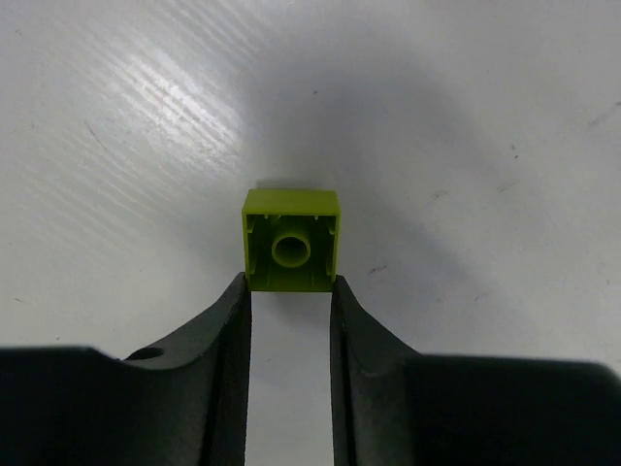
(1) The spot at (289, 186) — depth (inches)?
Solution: 5.5
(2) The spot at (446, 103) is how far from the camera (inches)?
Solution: 5.0
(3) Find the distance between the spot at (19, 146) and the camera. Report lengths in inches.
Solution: 5.1
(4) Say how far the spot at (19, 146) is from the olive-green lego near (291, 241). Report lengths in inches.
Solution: 3.9
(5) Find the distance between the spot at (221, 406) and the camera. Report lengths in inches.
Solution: 3.2
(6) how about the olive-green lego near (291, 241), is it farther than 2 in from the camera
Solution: Yes.
